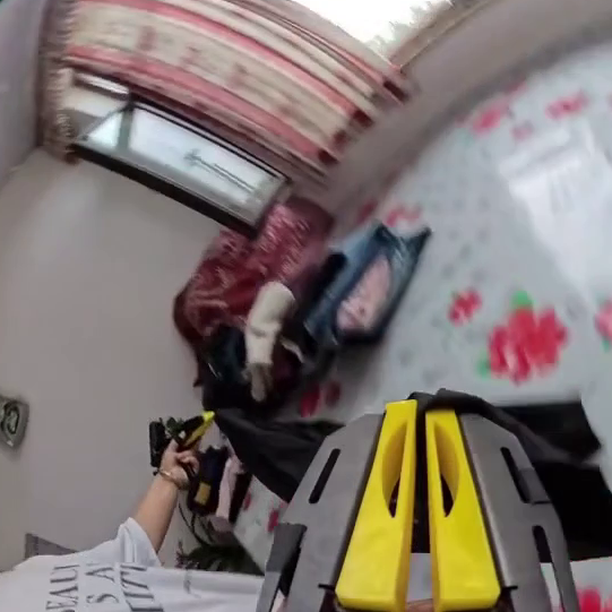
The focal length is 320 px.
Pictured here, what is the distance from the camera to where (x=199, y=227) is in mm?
2559

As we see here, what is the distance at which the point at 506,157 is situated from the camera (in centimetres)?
77.2

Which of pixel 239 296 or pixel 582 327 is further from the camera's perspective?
pixel 239 296

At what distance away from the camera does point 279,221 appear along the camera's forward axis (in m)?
2.208

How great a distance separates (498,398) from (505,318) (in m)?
0.156

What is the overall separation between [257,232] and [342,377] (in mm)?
1493

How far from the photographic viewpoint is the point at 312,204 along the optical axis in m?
2.277

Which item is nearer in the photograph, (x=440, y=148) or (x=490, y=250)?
(x=490, y=250)

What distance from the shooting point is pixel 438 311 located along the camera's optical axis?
66.8 centimetres

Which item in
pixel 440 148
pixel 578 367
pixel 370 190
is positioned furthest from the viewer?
pixel 370 190

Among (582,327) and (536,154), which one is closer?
(582,327)

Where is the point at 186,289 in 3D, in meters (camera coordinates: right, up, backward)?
(-0.799, 0.143, -2.157)

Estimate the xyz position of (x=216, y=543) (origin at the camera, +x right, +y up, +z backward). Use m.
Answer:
(-0.691, -1.442, -1.685)

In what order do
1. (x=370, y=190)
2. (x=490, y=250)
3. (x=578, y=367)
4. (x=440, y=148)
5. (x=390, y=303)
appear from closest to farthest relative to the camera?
(x=578, y=367)
(x=490, y=250)
(x=390, y=303)
(x=440, y=148)
(x=370, y=190)

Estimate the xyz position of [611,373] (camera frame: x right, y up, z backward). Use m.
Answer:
(0.370, -0.056, -0.264)

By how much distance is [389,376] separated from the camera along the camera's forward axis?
2.314 feet

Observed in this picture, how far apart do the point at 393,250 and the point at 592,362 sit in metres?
0.589

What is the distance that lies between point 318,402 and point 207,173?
1919 mm

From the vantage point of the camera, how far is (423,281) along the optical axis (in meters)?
0.795

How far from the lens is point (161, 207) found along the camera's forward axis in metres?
2.496

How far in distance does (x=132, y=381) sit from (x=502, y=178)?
2.324 metres

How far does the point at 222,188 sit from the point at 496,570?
8.045ft

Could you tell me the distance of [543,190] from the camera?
0.565m
